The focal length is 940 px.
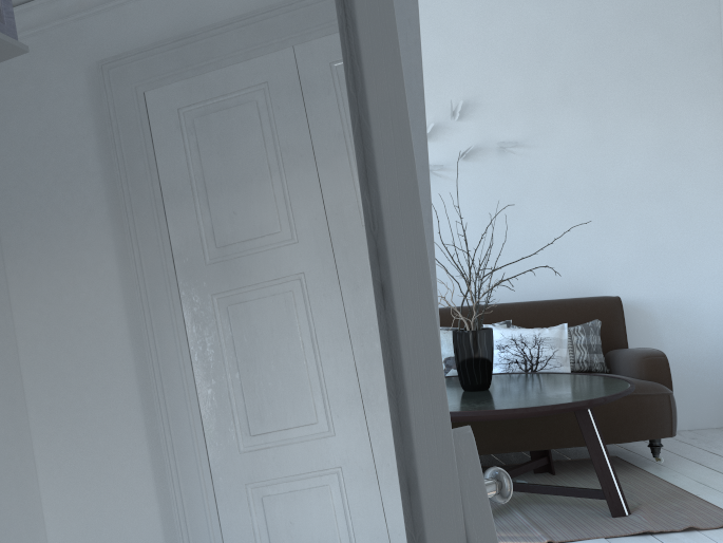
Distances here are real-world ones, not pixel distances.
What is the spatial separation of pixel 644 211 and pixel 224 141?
5.25 metres

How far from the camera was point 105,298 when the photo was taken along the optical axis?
20.8 inches

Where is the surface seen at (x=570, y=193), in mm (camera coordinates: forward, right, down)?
(5498, 1214, -448)

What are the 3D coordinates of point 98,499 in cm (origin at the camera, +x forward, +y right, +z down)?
(51, -15, 13)

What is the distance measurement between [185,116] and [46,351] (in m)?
0.17

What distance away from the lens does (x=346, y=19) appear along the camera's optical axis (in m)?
0.68

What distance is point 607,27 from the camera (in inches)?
218

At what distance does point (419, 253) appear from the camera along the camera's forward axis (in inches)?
26.8

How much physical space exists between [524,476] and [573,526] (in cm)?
94

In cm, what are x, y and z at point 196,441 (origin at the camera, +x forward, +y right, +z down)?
(55, -10, 10)

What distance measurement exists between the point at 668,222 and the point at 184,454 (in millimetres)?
5371

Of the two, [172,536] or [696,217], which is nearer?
[172,536]

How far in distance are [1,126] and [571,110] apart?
207 inches

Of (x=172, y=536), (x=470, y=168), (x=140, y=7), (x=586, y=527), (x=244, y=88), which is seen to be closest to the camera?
(x=172, y=536)

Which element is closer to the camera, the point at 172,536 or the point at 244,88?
the point at 172,536

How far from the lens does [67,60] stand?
21.2 inches

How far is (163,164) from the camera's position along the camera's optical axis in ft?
1.86

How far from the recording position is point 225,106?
0.60 meters

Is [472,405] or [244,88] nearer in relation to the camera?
[244,88]

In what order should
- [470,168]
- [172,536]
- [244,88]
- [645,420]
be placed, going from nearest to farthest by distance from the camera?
1. [172,536]
2. [244,88]
3. [645,420]
4. [470,168]

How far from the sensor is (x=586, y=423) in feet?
12.4

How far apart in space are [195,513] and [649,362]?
14.6 ft

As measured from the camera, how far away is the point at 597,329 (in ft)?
16.8
